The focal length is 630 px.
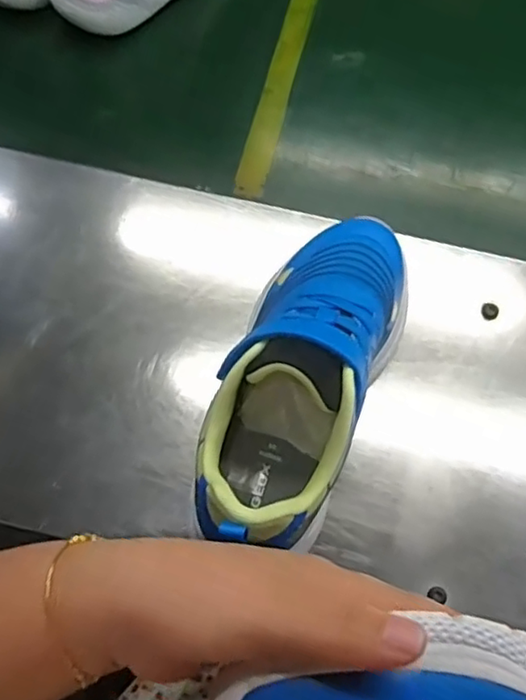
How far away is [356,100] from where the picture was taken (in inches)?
21.70

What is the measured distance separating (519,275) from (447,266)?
2.11 inches

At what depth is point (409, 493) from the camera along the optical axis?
0.39m

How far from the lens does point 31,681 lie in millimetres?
247

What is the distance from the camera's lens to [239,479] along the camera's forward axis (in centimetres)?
36.5

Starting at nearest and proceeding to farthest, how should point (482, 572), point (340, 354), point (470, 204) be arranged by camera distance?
1. point (340, 354)
2. point (482, 572)
3. point (470, 204)

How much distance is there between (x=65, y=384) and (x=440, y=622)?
0.977 ft

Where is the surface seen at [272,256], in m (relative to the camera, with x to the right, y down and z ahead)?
(0.009, -0.066, 0.454)

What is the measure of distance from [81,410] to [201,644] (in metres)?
0.24

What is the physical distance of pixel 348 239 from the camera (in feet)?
1.33

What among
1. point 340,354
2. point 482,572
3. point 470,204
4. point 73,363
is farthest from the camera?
point 470,204

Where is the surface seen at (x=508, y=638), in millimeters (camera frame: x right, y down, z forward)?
(91, 107, 218)

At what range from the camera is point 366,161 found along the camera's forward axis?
0.52 meters

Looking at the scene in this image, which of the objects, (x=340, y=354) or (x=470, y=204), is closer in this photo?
(x=340, y=354)

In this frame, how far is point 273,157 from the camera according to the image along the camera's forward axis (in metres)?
0.53

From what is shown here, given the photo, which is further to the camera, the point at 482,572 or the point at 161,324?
the point at 161,324

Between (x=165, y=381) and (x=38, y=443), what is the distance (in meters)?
0.09

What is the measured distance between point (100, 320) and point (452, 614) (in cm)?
31.4

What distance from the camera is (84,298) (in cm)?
45.5

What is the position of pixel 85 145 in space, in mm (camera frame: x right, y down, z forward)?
(-145, -169, 546)

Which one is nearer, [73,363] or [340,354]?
[340,354]

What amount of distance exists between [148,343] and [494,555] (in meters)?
0.27

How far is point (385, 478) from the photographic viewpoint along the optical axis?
0.39 m
